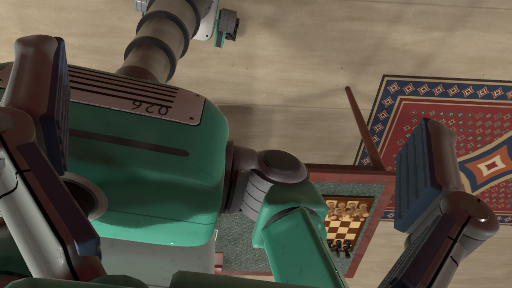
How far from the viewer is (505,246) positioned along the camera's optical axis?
296.1cm

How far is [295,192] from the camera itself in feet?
1.650

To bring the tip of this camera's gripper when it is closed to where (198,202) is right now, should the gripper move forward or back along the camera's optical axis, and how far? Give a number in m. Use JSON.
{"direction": "forward", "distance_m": 0.324}

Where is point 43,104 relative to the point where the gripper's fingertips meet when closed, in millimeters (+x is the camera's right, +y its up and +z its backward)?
(-50, -5, 43)

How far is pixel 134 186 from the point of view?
430 mm

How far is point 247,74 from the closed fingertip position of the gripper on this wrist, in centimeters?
178.2

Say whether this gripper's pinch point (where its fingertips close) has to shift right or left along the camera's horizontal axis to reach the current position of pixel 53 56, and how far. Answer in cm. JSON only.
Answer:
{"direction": "left", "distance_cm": 5.8}

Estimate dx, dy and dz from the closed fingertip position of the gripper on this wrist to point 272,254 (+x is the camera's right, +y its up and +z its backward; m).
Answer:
(0.022, -0.152, -0.294)

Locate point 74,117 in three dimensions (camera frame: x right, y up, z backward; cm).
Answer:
(-24.7, 3.6, -46.0)

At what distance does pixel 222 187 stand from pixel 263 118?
161.4 cm

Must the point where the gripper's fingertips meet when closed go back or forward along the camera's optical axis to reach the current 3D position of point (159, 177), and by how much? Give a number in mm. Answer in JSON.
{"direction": "forward", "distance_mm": 298}

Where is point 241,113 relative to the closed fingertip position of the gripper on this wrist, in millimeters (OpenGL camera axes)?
(-86, 169, -1913)

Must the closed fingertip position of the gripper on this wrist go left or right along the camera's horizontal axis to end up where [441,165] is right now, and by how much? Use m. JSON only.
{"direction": "right", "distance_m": 0.060}

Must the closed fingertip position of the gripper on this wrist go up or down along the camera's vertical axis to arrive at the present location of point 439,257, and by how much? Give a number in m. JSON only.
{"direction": "down", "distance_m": 0.040}

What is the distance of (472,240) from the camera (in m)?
0.090

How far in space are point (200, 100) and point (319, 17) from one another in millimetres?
1295

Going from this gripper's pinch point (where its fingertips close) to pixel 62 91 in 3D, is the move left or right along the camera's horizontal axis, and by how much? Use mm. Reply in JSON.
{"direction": "left", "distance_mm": 53}

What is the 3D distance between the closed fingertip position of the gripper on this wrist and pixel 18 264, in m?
0.273

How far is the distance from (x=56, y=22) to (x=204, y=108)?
1545 mm

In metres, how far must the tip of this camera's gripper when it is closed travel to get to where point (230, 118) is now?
1.948
